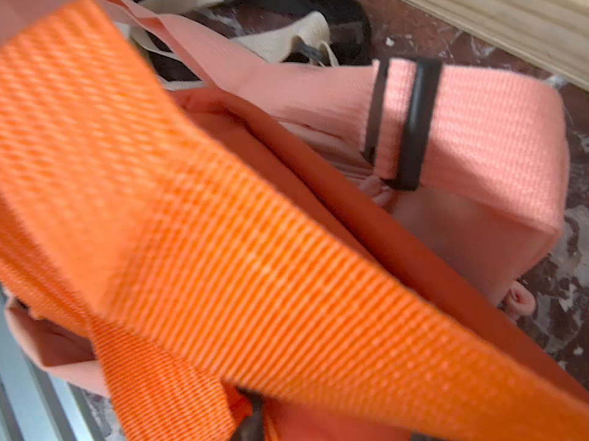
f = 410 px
[request] camera image wise should i go up or down to be aiming at the orange strap at (39, 147)
Reply in plain English.
[reply] That's a move up.
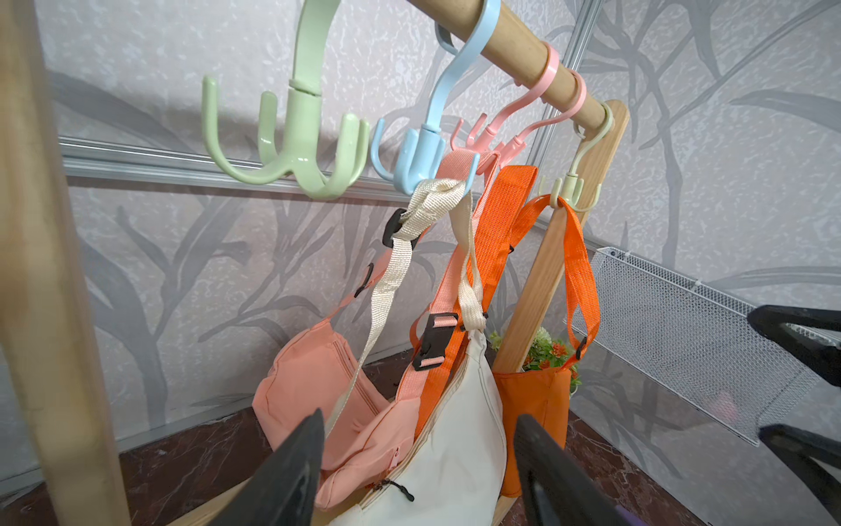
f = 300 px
[request] camera image wise should i go up or down to be aiming at the strap at (439, 196)
Reply in plain English.
[reply] That's a move up.
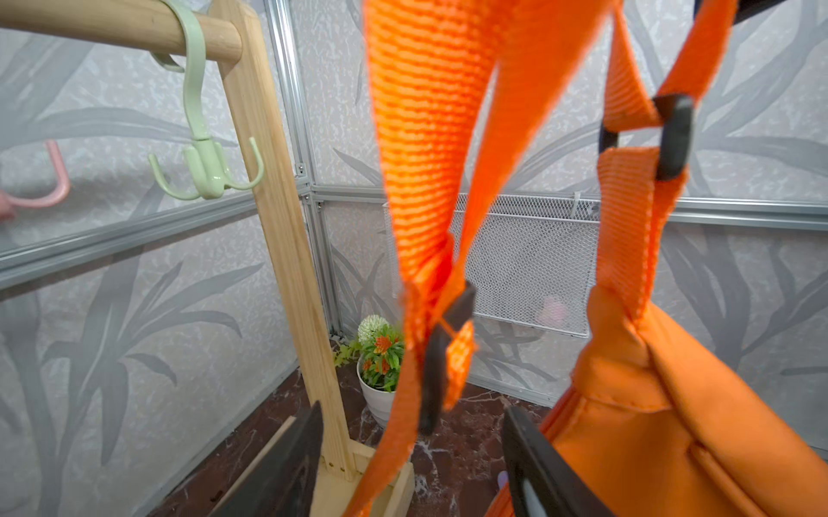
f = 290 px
[request] camera image wise should i go up or down to be aiming at the green hook at (205, 153)
Reply in plain English.
[reply] That's a move up.
